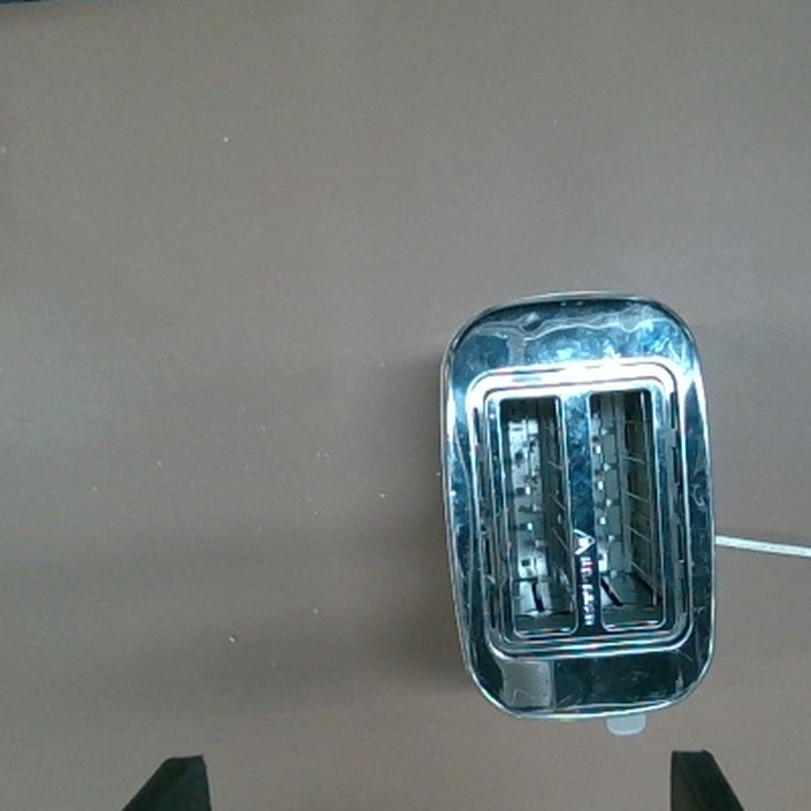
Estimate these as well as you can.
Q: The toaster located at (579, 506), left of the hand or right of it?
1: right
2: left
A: 1
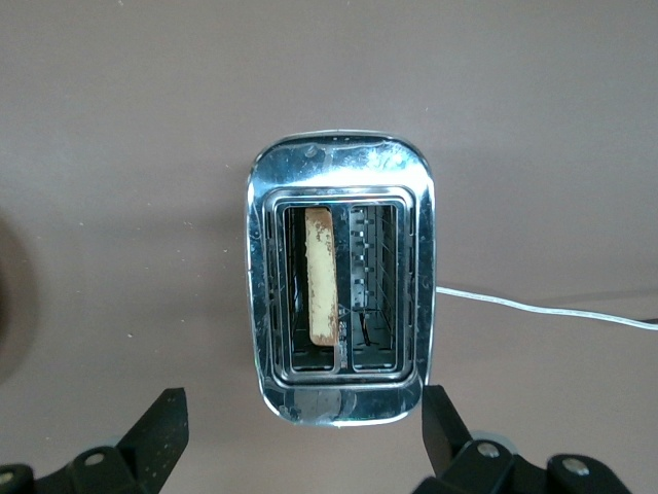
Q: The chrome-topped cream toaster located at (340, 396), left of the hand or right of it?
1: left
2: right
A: 2
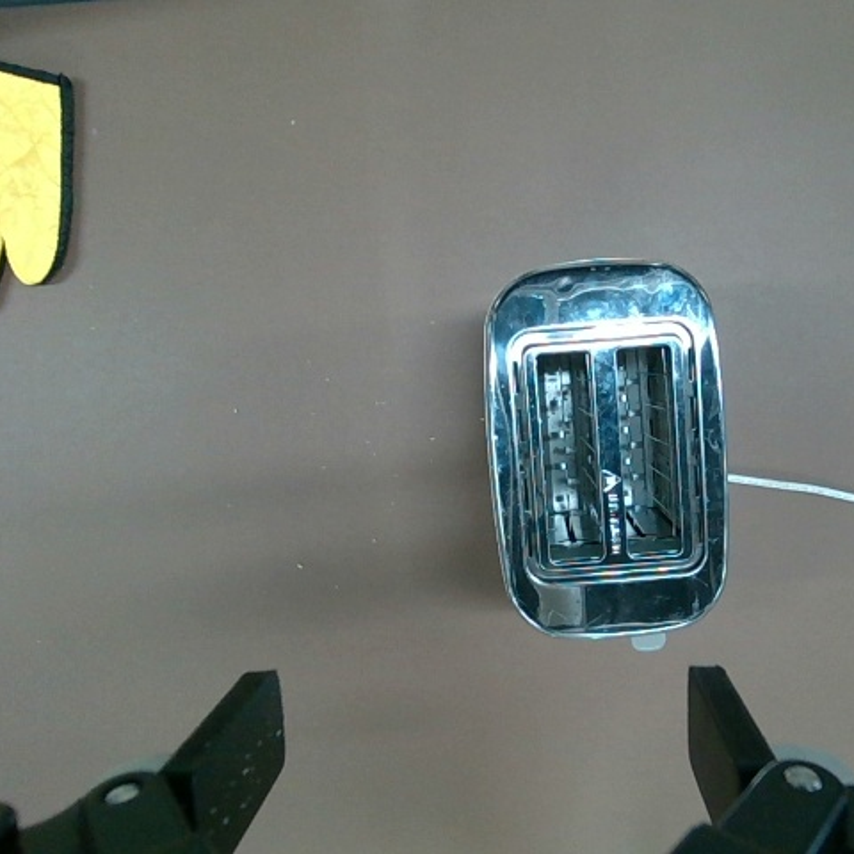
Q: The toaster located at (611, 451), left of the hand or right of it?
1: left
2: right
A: 2
